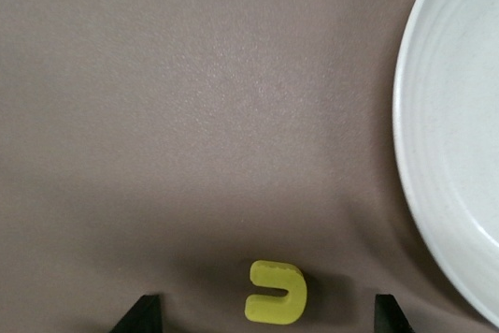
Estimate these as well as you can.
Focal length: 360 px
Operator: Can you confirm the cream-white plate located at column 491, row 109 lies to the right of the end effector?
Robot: Yes.
